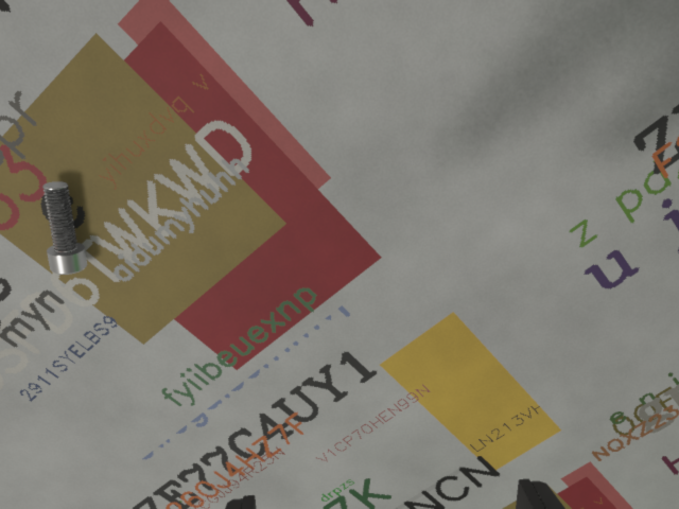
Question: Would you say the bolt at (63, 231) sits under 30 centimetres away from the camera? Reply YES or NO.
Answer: YES

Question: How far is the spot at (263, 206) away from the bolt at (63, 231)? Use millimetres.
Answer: 72 millimetres

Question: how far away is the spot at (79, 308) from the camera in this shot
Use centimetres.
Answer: 21.2 centimetres

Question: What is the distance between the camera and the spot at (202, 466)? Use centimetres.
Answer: 25.2 centimetres

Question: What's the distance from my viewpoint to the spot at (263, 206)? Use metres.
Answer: 0.196 metres

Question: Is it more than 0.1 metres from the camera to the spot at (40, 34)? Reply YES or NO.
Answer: YES

